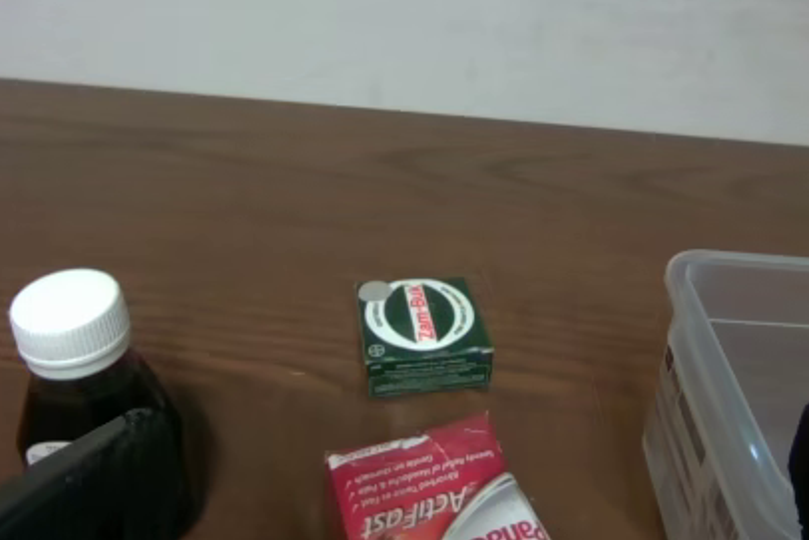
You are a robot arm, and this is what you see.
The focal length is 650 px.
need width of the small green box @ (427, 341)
about 64 mm

